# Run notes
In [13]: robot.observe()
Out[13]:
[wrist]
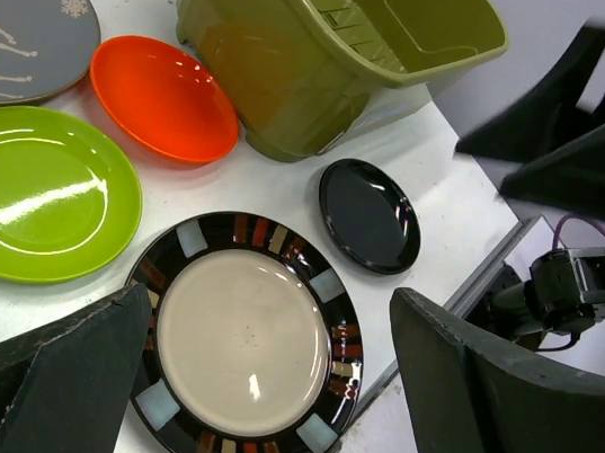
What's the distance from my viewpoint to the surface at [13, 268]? It's 29.5 cm away.
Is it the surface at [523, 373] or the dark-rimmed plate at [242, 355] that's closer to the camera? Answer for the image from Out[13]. I'd say the surface at [523, 373].
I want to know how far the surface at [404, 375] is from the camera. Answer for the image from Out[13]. It's 13.3 cm away.
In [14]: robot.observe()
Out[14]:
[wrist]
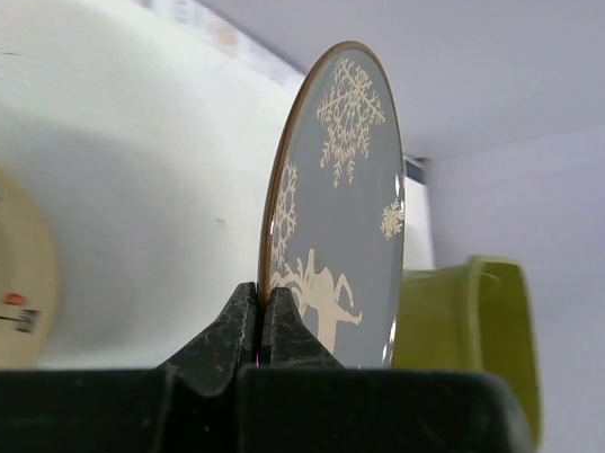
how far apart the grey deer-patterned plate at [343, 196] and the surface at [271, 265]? Looks like 8.2 cm.
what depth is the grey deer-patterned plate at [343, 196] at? Approximately 21.3 cm.
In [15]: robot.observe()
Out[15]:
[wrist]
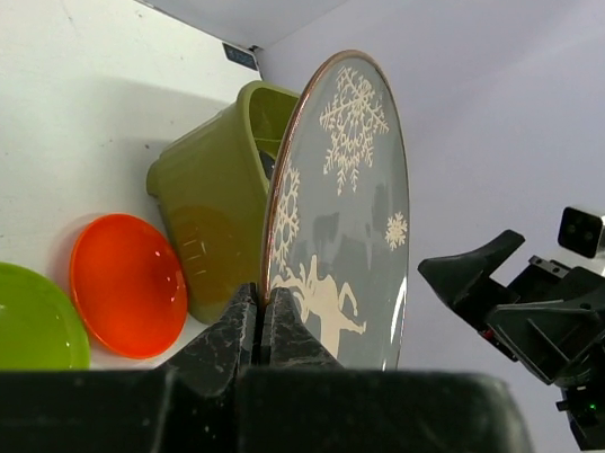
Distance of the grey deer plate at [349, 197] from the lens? About 21.8 cm from the camera.
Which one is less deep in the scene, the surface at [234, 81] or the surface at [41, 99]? Should be the surface at [41, 99].
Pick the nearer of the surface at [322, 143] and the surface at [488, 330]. I'd say the surface at [322, 143].
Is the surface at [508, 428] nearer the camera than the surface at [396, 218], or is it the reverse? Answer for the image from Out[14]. the surface at [508, 428]
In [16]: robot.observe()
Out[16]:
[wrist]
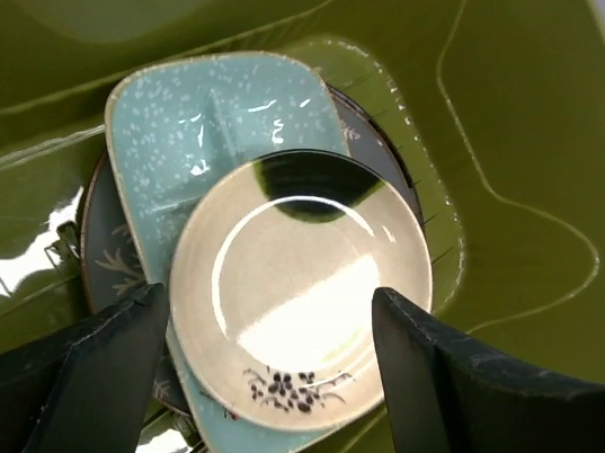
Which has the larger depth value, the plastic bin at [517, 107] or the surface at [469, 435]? The plastic bin at [517, 107] is deeper.
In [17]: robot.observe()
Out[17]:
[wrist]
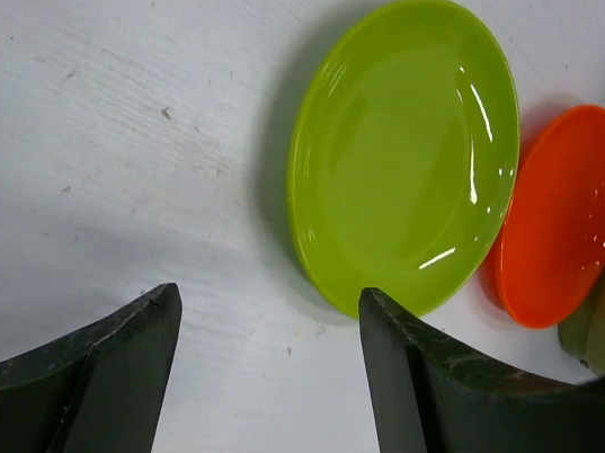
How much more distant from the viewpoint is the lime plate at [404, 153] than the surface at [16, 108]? Around 8.8 cm, I think.
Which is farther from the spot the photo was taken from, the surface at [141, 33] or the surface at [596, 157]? Probably the surface at [596, 157].
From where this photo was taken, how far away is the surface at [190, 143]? It's about 16.4 cm away.
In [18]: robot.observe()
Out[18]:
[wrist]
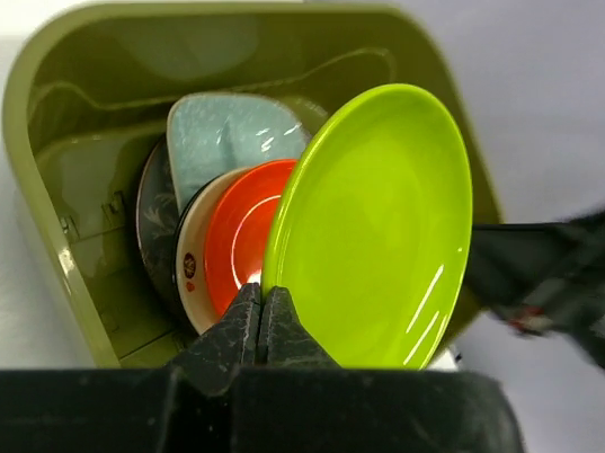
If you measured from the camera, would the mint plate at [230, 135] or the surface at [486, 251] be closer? The surface at [486, 251] is in front.
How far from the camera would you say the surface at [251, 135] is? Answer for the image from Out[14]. Approximately 46.4 cm.
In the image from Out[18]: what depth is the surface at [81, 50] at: About 22.8 cm from the camera.
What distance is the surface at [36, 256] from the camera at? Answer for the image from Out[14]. I'd estimate 25.7 cm.
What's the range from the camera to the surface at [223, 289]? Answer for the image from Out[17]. About 18.4 cm from the camera.
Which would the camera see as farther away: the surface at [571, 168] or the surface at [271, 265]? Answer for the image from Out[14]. The surface at [571, 168], it's more distant.
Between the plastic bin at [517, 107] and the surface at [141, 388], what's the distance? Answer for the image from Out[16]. ~30.5 cm
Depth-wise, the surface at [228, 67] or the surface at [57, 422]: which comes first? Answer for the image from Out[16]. The surface at [57, 422] is closest.
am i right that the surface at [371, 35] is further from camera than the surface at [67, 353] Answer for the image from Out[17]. Yes.
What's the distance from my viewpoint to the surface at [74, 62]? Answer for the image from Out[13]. Roughly 39.4 cm.
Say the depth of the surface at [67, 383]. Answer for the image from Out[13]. I'd estimate 9.3 cm.
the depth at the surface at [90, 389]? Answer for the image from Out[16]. Depth: 9.2 cm.
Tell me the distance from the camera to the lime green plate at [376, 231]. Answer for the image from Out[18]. It's about 21.2 cm away.
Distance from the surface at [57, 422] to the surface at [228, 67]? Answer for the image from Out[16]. It's about 20.5 cm.
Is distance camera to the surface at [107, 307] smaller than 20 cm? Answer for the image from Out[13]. Yes.
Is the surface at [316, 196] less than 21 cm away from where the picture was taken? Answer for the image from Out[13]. No.
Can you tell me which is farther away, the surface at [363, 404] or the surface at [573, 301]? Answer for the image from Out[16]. That would be the surface at [573, 301].
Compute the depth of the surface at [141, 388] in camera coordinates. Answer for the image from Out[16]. About 12.3 cm from the camera.
